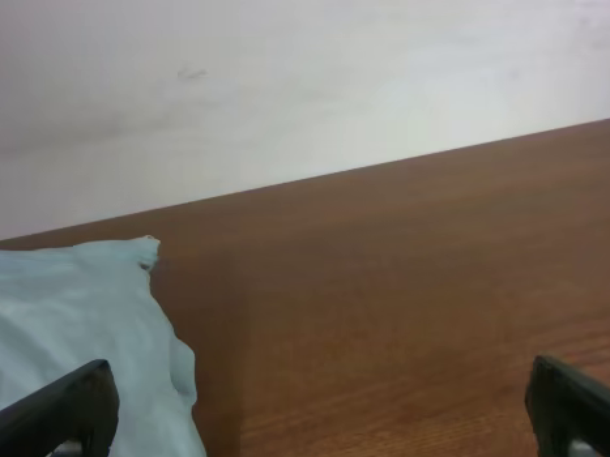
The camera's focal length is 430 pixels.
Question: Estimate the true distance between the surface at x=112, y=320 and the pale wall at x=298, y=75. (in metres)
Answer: approximately 0.413 m

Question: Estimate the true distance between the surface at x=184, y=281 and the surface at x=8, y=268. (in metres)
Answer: approximately 0.175 m

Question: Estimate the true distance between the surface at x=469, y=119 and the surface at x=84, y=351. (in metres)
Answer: approximately 0.582 m

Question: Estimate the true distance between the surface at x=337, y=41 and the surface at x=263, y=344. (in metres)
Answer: approximately 0.403 m

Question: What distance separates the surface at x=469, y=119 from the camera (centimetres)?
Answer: approximately 62.4 cm

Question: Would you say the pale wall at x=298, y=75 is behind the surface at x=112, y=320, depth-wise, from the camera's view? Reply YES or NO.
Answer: YES

